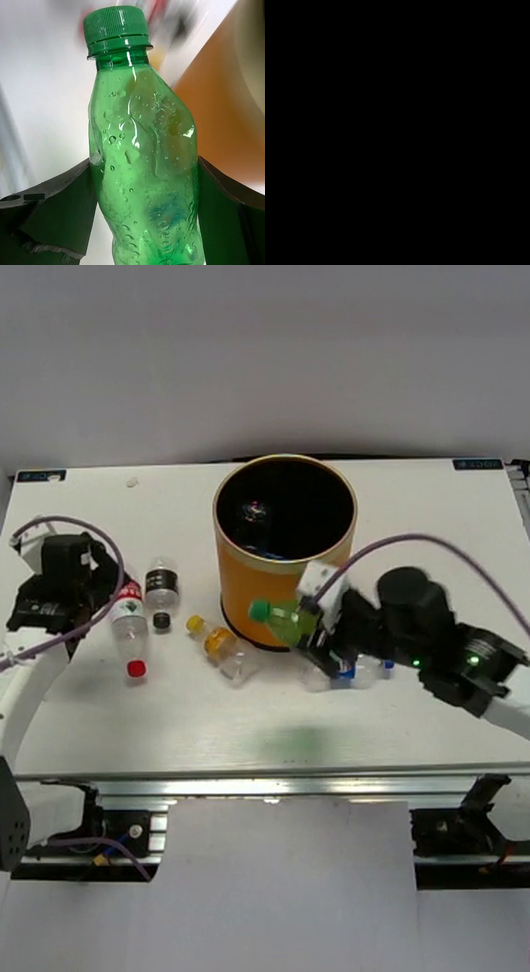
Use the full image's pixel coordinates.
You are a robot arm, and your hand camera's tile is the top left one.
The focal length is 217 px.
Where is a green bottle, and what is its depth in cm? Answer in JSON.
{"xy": [143, 166], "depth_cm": 10.0}
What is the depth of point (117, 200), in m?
0.106
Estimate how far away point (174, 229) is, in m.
0.112
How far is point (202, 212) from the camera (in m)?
0.116
